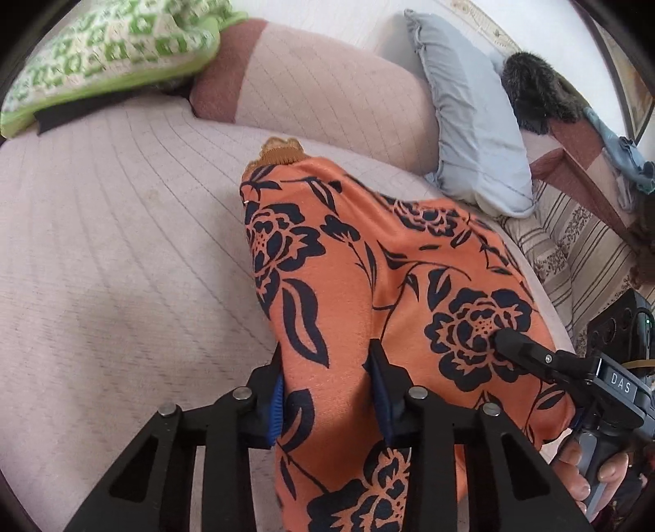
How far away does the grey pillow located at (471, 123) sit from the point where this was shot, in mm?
It's roughly 337 mm from the lens.
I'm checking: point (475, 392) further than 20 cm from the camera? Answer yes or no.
No.
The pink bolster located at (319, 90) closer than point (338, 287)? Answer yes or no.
No.
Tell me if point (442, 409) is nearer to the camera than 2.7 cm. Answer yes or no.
No.
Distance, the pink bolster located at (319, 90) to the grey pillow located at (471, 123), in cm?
My estimate is 28.2 cm.
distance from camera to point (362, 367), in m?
Somewhere near 0.101 m.
